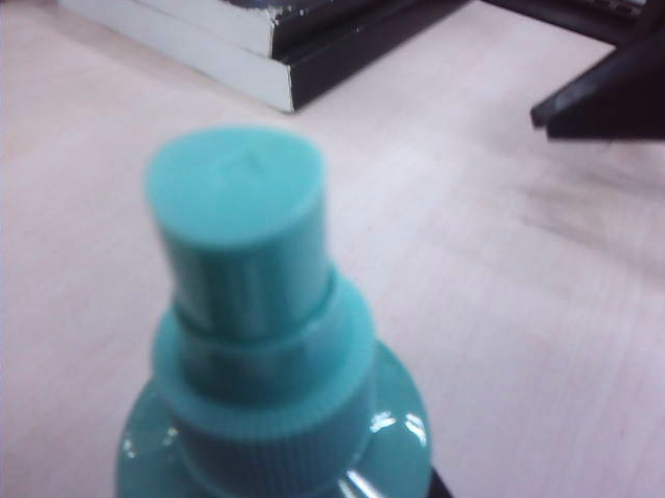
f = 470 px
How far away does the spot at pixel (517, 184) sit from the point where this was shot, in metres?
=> 0.250 metres.
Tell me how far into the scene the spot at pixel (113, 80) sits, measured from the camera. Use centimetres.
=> 27.8 centimetres.
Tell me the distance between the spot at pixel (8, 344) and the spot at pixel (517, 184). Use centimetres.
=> 23.3 centimetres.
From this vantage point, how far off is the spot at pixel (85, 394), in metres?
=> 0.149 metres.
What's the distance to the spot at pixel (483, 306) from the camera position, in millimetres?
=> 191 millimetres.
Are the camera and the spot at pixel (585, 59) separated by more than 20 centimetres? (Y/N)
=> Y.
